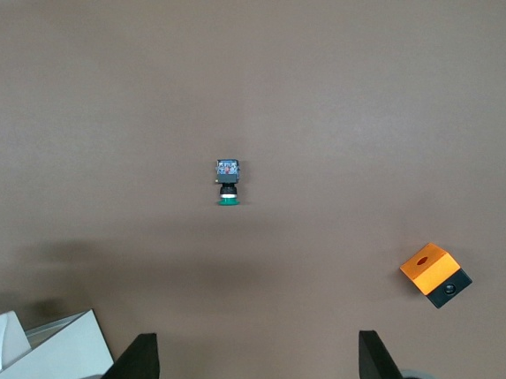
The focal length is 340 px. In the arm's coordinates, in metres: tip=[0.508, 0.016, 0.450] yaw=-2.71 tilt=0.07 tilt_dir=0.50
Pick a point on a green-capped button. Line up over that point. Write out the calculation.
Green-capped button: at (229, 180)
Spot straight below the gripper: (291, 215)
Offset right in the image: about -0.105 m
Offset up in the image: about 0.064 m
Image right, in the arm's axes = (cos(yaw), sin(yaw)) = (cos(-2.71), sin(-2.71)) = (-0.908, -0.418)
Image up, in the arm's axes = (-sin(yaw), cos(yaw)) = (0.418, -0.908)
Move = offset right * image right + offset up * image up = -0.105 * (-0.908, -0.418) + 0.064 * (0.418, -0.908) = (0.122, -0.014) m
Goal = tip + move = (0.508, 0.016) + (0.122, -0.014) = (0.630, 0.002) m
Length of the move = sqrt(0.122^2 + (-0.014)^2) = 0.123 m
Already lined up (within 0.02 m)? 0.123 >= 0.02, so no
